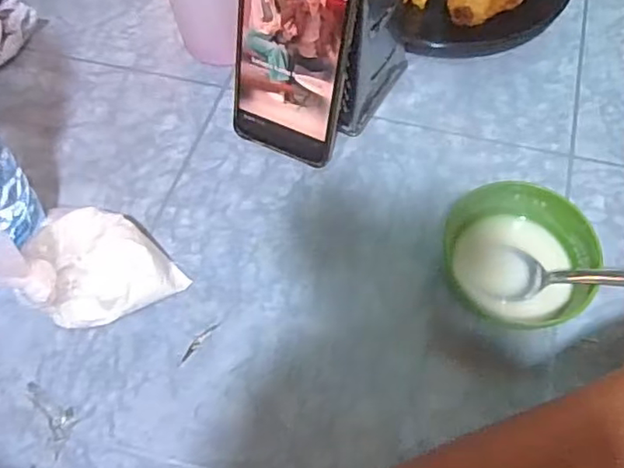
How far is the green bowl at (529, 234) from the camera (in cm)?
37.9
